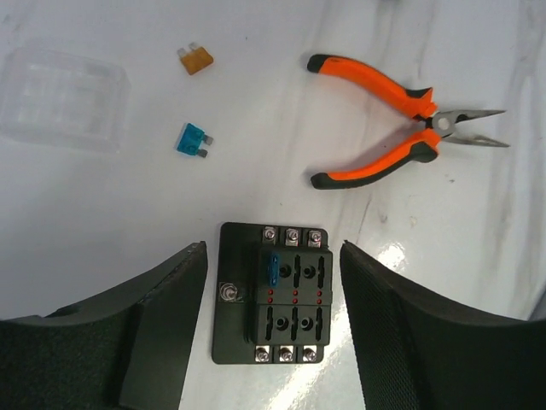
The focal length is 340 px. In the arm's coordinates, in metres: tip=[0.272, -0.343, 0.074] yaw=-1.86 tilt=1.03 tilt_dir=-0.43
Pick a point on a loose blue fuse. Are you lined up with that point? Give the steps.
Loose blue fuse: at (194, 139)
Going straight down, the gripper lands at: (240, 248)
Error right in the image ≈ -0.030 m
Error up in the image ≈ 0.069 m
Image right, in the arm's axes = (cos(yaw), sin(yaw)) = (cos(-1.86), sin(-1.86)) = (-0.285, -0.958)
Image up, in the arm's axes = (-sin(yaw), cos(yaw)) = (0.958, -0.285)
Move = error right * image right + error up * image up = -0.030 * (-0.285, -0.958) + 0.069 * (0.958, -0.285) = (0.075, 0.009) m
New position = tip + move = (0.272, -0.343) + (0.075, 0.009) = (0.347, -0.334) m
Length of the move = sqrt(0.075^2 + 0.009^2) = 0.076 m
Lined up (within 0.02 m)? 0.076 >= 0.02, so no
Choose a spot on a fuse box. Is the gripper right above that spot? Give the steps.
Fuse box: at (273, 295)
Going straight down, the gripper lands at: (240, 248)
Error right in the image ≈ 0.017 m
Error up in the image ≈ -0.027 m
Image right, in the arm's axes = (cos(yaw), sin(yaw)) = (cos(-1.86), sin(-1.86)) = (-0.285, -0.958)
Image up, in the arm's axes = (-sin(yaw), cos(yaw)) = (0.958, -0.285)
Move = error right * image right + error up * image up = 0.017 * (-0.285, -0.958) + (-0.027) * (0.958, -0.285) = (-0.031, -0.009) m
New position = tip + move = (0.272, -0.343) + (-0.031, -0.009) = (0.241, -0.352) m
Length of the move = sqrt((-0.031)^2 + (-0.009)^2) = 0.032 m
Lined up (within 0.02 m)? 0.032 >= 0.02, so no
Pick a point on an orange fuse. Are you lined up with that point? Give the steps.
Orange fuse: at (195, 59)
Going straight down, the gripper lands at: (240, 248)
Error right in the image ≈ -0.032 m
Error up in the image ≈ 0.124 m
Image right, in the arm's axes = (cos(yaw), sin(yaw)) = (cos(-1.86), sin(-1.86)) = (-0.285, -0.958)
Image up, in the arm's axes = (-sin(yaw), cos(yaw)) = (0.958, -0.285)
Move = error right * image right + error up * image up = -0.032 * (-0.285, -0.958) + 0.124 * (0.958, -0.285) = (0.128, -0.005) m
New position = tip + move = (0.272, -0.343) + (0.128, -0.005) = (0.400, -0.348) m
Length of the move = sqrt(0.128^2 + (-0.005)^2) = 0.128 m
Lined up (within 0.02 m)? 0.128 >= 0.02, so no
